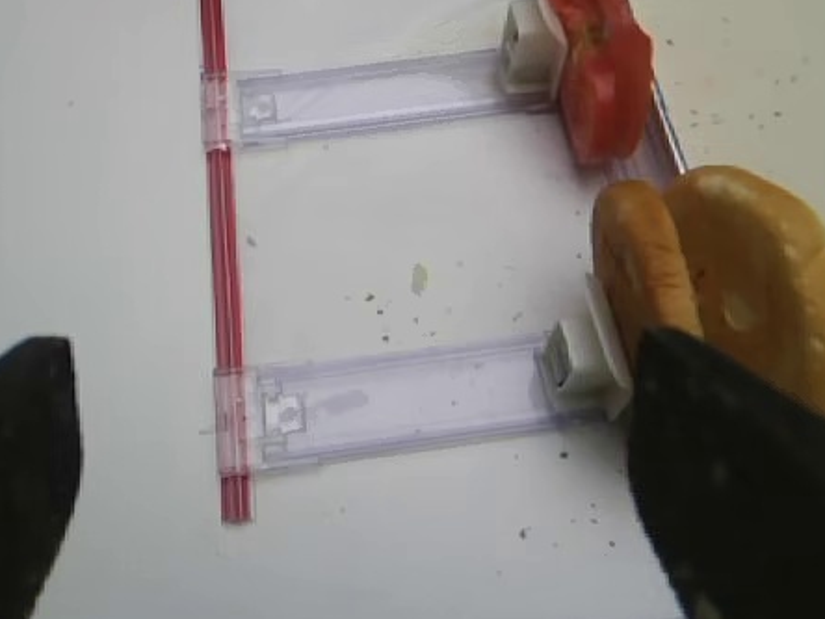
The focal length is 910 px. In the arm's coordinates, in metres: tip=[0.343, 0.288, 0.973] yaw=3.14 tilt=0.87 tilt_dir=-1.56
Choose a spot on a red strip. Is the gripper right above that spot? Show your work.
Red strip: at (222, 190)
Spot straight below the gripper: (359, 571)
Error right in the image ≈ -0.056 m
Error up in the image ≈ 0.150 m
Image right, in the arm's axes = (cos(yaw), sin(yaw)) = (cos(3.14), sin(3.14)) = (-1.000, 0.002)
Image up, in the arm's axes = (-sin(yaw), cos(yaw)) = (-0.002, -1.000)
Move = error right · image right + error up · image up = -0.056 · (-1.000, 0.002) + 0.150 · (-0.002, -1.000) = (0.056, -0.150) m
Goal = tip + move = (0.343, 0.288) + (0.056, -0.150) = (0.399, 0.138) m
Length of the move = √(0.056² + (-0.150)²) = 0.160 m
Lined up (within 0.02 m)? 0.160 ≥ 0.02, so no
